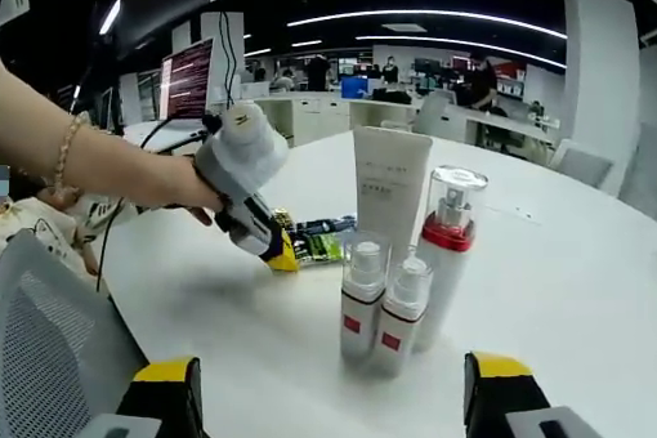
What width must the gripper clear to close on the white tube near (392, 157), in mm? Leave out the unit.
49
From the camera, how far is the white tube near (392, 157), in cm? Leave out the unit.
18.7
